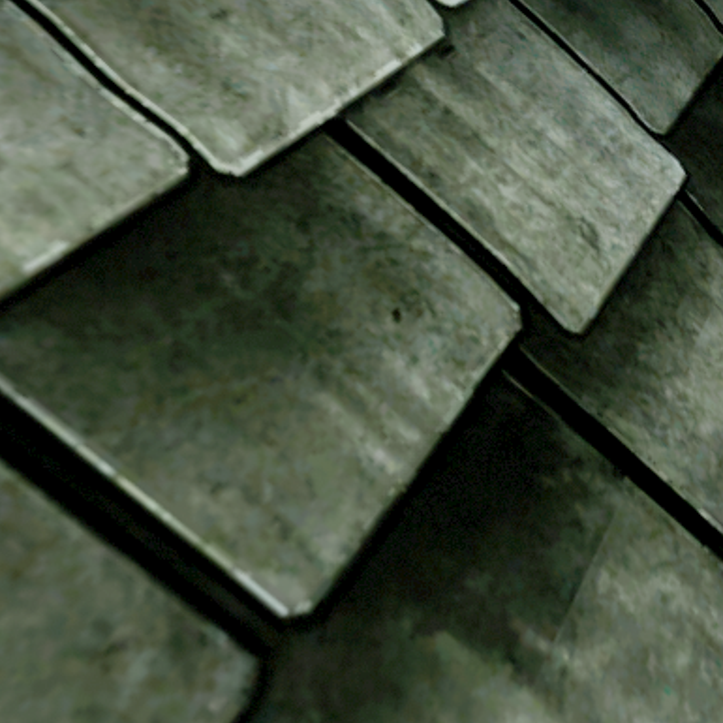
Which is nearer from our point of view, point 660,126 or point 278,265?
point 278,265

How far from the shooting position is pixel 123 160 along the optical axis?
930 mm

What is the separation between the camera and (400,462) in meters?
0.88

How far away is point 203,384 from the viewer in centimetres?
83

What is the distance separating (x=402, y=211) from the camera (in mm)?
1077

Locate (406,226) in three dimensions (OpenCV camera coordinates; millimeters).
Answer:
(84, -227, 1063)

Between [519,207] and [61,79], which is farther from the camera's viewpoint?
[519,207]

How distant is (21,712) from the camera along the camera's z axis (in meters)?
0.62

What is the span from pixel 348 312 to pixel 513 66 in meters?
0.79

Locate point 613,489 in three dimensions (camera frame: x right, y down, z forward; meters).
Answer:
(0.44, 0.22, 0.97)

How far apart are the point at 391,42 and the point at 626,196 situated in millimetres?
582

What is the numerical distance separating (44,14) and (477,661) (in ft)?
3.71

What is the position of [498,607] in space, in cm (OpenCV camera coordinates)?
(20, 36, 82)

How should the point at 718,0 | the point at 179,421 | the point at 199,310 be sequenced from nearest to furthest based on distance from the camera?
the point at 179,421
the point at 199,310
the point at 718,0

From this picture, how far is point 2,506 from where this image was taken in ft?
2.31

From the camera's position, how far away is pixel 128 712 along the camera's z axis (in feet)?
2.10

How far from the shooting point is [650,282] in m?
1.24

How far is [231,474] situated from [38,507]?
21 centimetres

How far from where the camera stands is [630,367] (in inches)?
43.8

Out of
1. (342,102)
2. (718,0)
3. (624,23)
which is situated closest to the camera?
(342,102)

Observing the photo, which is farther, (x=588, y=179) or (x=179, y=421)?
(x=588, y=179)

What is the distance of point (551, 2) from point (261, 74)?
0.87 metres

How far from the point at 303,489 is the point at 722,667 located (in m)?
0.76
